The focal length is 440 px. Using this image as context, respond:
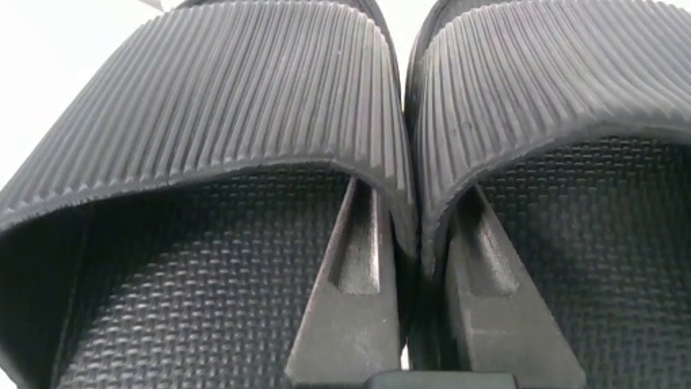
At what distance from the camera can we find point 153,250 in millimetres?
101

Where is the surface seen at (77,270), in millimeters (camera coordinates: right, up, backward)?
(-57, -16, -99)

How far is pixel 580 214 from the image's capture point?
0.320 ft

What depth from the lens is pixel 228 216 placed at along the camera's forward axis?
0.345 ft

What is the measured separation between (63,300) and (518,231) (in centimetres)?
9.7

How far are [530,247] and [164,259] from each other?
8.0cm

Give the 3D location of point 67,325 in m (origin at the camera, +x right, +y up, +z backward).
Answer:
(-0.056, -0.027, -0.095)

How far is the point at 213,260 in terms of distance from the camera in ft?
0.326

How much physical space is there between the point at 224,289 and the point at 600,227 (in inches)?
3.30

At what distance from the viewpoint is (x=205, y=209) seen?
10.6 centimetres

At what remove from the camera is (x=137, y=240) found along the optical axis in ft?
0.335

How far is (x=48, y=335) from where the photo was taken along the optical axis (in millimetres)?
92

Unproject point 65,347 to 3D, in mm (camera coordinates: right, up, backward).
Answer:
(-56, -31, -94)

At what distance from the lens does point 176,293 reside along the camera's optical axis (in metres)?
0.098

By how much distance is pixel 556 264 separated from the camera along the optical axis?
3.73 inches
